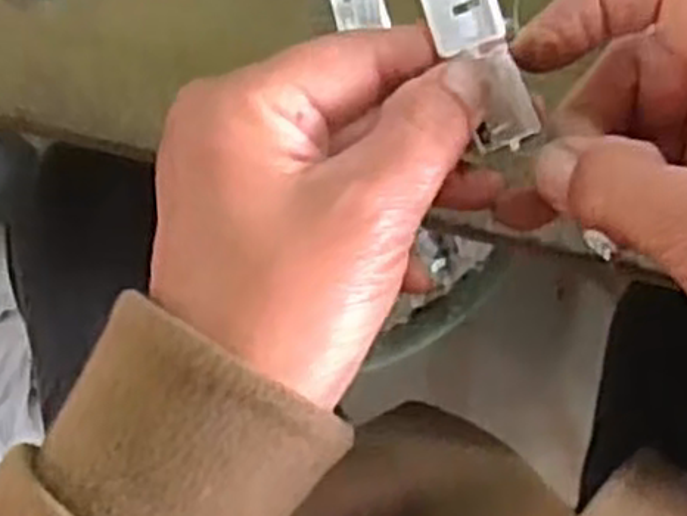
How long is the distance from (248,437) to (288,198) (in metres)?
0.06

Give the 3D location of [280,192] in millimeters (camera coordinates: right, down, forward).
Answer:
(-14, -15, 254)

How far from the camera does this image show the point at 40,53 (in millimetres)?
401

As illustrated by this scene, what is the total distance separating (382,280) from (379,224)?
15 millimetres

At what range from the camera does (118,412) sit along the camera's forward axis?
0.25m

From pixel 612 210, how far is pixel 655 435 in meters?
0.40

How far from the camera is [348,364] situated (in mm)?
262

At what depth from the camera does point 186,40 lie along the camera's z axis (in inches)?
15.67

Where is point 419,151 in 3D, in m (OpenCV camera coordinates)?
(0.019, -0.025, 0.260)

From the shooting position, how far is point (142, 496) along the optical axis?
0.24 meters

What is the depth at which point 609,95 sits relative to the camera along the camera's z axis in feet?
0.92

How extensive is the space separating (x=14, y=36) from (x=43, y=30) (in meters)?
0.01

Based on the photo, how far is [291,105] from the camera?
264 millimetres

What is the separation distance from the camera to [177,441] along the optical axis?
0.24 m

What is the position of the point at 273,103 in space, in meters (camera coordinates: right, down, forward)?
(-0.016, -0.036, 0.260)

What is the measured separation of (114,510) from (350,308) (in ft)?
0.23

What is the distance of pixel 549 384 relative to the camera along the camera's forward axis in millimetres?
1084
